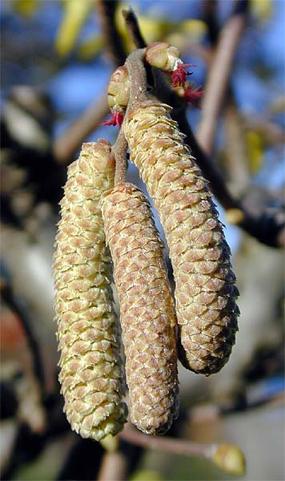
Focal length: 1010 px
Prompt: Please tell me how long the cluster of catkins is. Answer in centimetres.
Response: 5.9 cm.

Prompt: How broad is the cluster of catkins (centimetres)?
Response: 2.7 cm or so.

